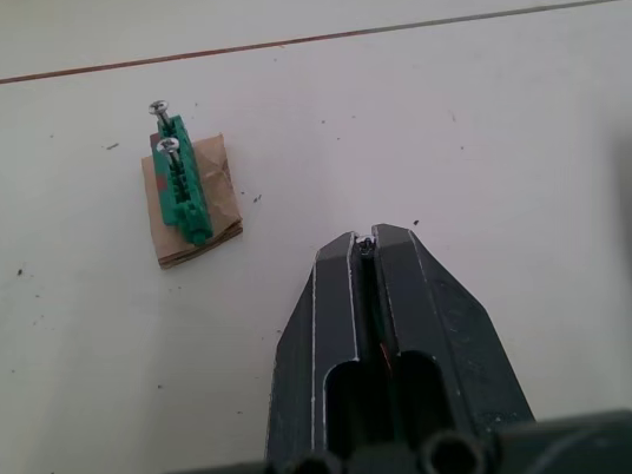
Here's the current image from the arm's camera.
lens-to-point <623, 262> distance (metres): 0.108
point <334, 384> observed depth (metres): 0.064
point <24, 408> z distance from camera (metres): 0.100
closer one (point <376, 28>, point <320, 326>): point <320, 326>
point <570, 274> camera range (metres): 0.106
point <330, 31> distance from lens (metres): 0.183
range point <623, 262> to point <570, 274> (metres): 0.014
